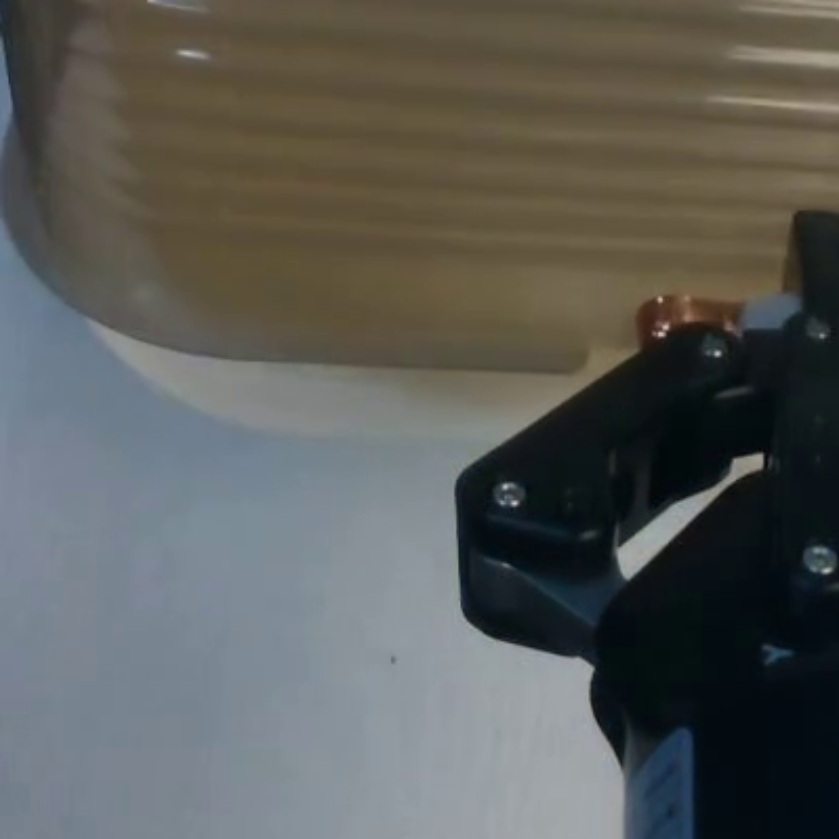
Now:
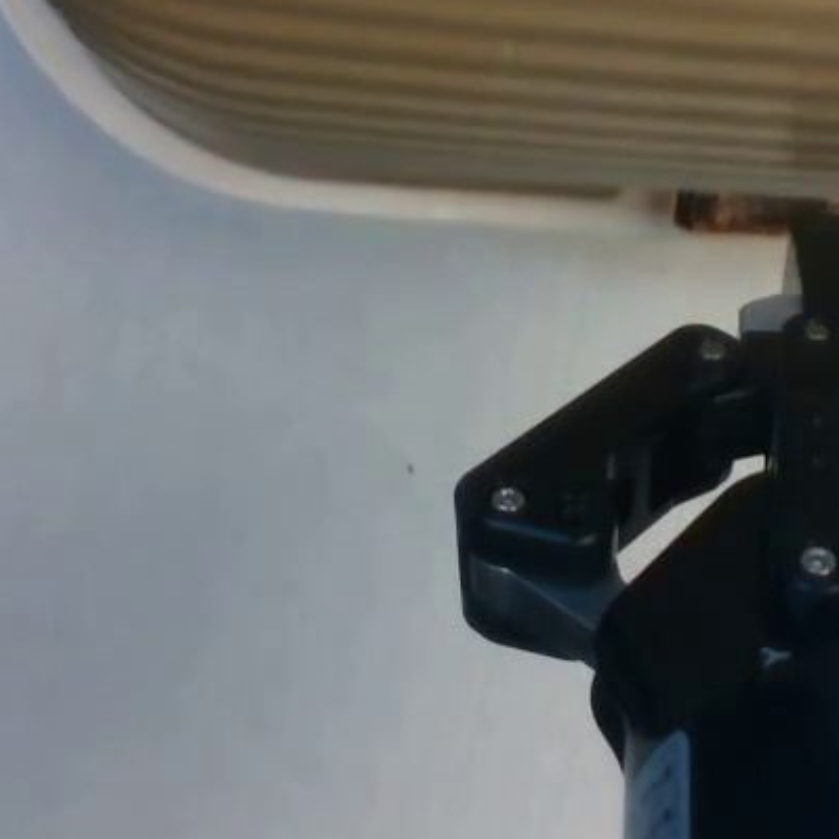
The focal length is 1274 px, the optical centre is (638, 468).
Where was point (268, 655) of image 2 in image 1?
[257, 838]
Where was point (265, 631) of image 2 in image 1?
[256, 816]
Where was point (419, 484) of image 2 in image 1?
[401, 673]
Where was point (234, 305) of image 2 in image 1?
[238, 515]
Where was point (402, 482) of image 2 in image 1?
[385, 671]
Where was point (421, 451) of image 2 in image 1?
[403, 641]
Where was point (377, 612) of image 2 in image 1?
[360, 795]
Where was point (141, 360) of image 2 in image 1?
[153, 565]
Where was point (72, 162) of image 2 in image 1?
[101, 395]
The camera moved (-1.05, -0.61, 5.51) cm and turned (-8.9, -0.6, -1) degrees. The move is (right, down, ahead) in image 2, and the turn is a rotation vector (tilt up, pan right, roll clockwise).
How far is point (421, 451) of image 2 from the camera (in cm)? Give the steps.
Same point in image 1: (403, 641)
Lens distortion: small
Corrected for the turn = (403, 641) rotated by (8.9, 0.6, 1) degrees = (418, 438)
Shift in y = 438 - 451 = -13 px
Pixels from centre = 438 - 468 = -30 px
Depth = (focal length * move down - pixels from centre * move ahead) / shift = (1274 * (-0.61) - (-30) * 5.51) / (-13) = (-777.14 - (-165.3)) / (-13) = -611.84 / (-13) = 47.1 cm
